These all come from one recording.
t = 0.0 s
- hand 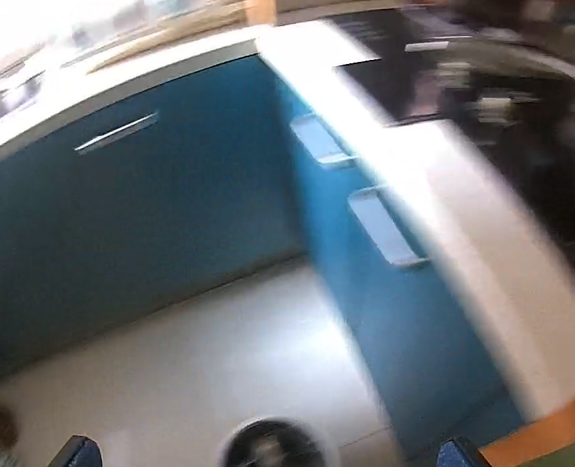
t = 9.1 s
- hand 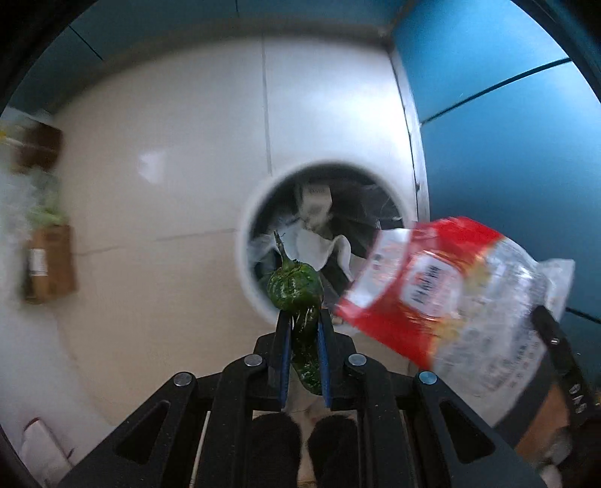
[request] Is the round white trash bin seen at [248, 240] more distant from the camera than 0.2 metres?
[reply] yes
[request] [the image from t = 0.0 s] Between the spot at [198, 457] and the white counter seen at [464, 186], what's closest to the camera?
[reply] the white counter seen at [464, 186]
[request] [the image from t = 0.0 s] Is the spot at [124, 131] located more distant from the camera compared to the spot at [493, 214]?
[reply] yes
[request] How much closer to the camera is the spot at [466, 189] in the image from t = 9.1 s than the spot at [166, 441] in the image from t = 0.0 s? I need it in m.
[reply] 0.596 metres
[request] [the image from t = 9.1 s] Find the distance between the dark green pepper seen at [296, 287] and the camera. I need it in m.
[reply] 0.120 metres
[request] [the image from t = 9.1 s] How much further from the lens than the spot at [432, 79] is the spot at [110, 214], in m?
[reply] 0.108 metres
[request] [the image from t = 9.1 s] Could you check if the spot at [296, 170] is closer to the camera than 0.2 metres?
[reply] no
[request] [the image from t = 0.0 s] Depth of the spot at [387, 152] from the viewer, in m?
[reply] 0.455 metres
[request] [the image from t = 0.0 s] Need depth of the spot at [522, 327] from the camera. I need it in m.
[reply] 0.300 metres
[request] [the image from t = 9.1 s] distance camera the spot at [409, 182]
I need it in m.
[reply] 0.568 metres
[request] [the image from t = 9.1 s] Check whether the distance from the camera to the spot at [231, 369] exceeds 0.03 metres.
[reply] yes
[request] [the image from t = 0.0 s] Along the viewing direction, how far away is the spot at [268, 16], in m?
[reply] 0.713 metres
